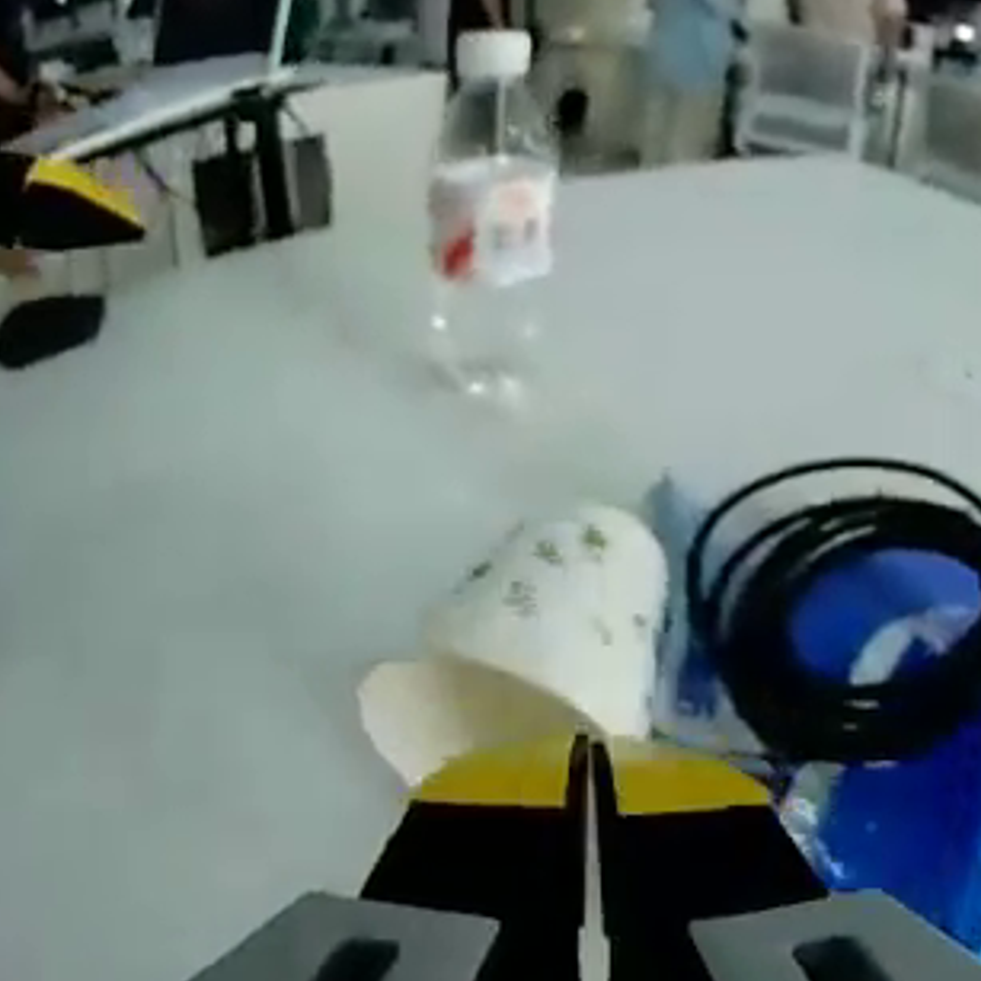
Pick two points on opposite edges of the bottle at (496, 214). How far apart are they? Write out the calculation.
True size ≈ 5.3 cm
Opposite edges: (429, 208), (547, 220)
Apparent size = √((547 − 429)² + (220 − 208)²) = 119 px
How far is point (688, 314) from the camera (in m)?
0.426
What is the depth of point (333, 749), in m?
0.178
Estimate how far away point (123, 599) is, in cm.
21.3
